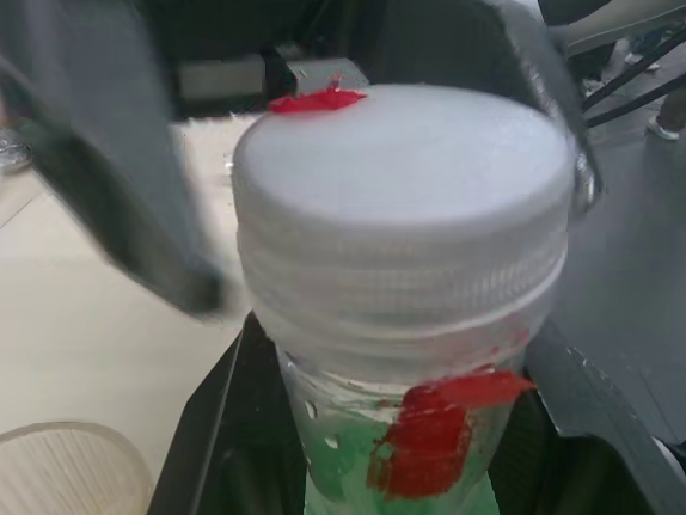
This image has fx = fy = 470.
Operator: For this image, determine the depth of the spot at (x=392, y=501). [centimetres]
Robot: Relative to the camera, the spot at (x=392, y=501) sits at a depth of 6.3 cm.
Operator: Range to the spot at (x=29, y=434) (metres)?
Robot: In camera coordinates, the spot at (x=29, y=434) has a depth of 0.142 m.
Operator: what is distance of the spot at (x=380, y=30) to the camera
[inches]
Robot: The spot at (x=380, y=30) is at a depth of 3.4 in.
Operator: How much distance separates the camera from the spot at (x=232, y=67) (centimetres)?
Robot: From the lens, the spot at (x=232, y=67) is about 10.1 cm away.
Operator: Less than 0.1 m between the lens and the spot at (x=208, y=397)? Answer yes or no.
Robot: Yes.
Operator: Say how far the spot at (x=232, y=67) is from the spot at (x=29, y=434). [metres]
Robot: The distance of the spot at (x=232, y=67) from the spot at (x=29, y=434) is about 0.126 m.
